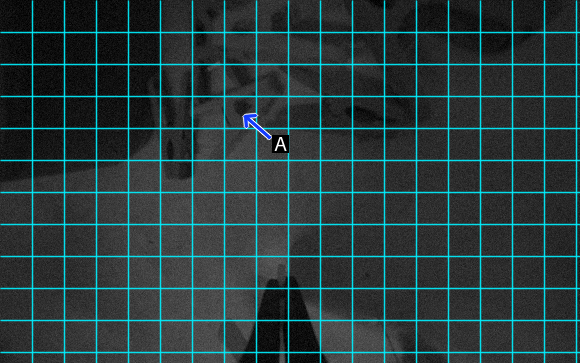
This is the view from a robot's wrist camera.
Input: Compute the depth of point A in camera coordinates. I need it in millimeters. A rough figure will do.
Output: Along the camera's viewing axis, point A is 101 millimeters out.
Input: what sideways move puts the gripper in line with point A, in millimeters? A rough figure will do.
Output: Relative to the jaws, the side-to-side position of point A is 20 millimeters left.
